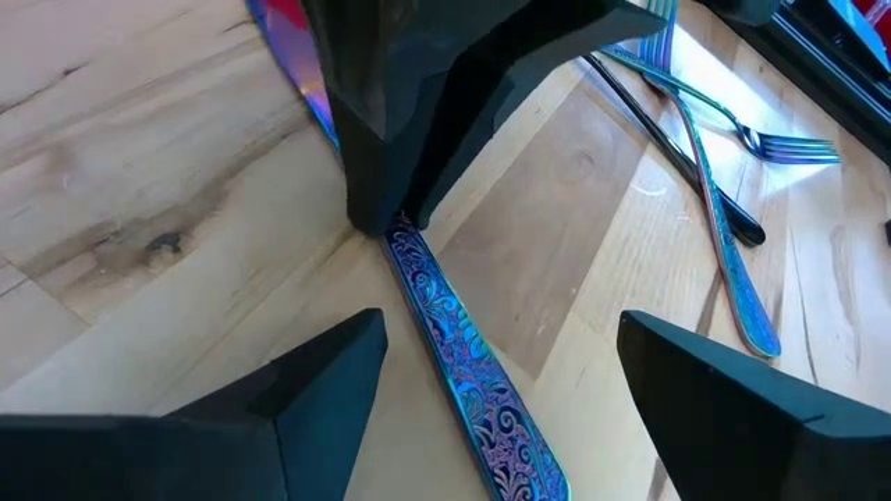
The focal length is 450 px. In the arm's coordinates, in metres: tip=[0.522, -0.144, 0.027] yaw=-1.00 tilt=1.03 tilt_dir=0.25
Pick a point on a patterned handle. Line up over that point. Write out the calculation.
Patterned handle: at (460, 347)
Spot straight below the gripper: (469, 348)
Offset right in the image ≈ -0.003 m
Offset up in the image ≈ 0.001 m
Image right, in the arm's axes = (cos(yaw), sin(yaw)) = (cos(-1.00), sin(-1.00)) = (0.540, -0.841)
Image up, in the arm's axes = (-sin(yaw), cos(yaw)) = (0.841, 0.540)
Move = offset right × image right + offset up × image up = -0.003 × (0.540, -0.841) + 0.001 × (0.841, 0.540) = (-0.001, 0.003) m
Goal = tip + move = (0.522, -0.144) + (-0.001, 0.003) = (0.521, -0.141) m
Distance to move = √((-0.001)² + 0.003²) = 0.003 m
Already lined up (within 0.02 m)? 0.003 < 0.02, so yes
